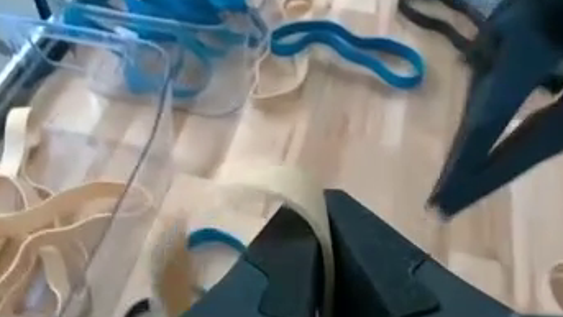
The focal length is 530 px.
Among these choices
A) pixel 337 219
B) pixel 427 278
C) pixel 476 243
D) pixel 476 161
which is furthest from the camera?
pixel 476 243

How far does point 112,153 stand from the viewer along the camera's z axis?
16.73 inches

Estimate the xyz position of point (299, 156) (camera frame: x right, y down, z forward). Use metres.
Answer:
(0.014, -0.002, 0.428)

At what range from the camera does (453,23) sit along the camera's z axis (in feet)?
1.744

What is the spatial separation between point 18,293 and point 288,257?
30.4 cm

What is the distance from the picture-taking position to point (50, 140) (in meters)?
0.431

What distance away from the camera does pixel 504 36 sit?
204 millimetres

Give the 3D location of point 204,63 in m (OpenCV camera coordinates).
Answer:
(-0.070, -0.087, 0.478)

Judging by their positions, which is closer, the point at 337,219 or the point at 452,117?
the point at 337,219

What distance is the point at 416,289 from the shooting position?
0.220ft

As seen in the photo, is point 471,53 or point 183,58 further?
point 183,58

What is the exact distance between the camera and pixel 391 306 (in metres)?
0.063

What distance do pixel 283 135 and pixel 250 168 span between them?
0.043 metres

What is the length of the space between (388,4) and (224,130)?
239 millimetres

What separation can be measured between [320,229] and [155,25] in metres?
0.415

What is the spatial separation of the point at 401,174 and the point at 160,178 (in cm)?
18.8

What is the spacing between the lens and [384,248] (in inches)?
3.10

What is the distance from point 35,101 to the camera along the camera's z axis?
458 millimetres

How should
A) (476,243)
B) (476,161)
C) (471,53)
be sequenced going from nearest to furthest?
1. (476,161)
2. (471,53)
3. (476,243)

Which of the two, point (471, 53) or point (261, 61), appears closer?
point (471, 53)

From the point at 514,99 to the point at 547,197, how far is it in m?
0.238

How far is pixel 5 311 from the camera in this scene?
316 millimetres

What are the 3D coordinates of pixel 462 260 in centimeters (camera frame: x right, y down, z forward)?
(12.5, 7.0, 37.6)
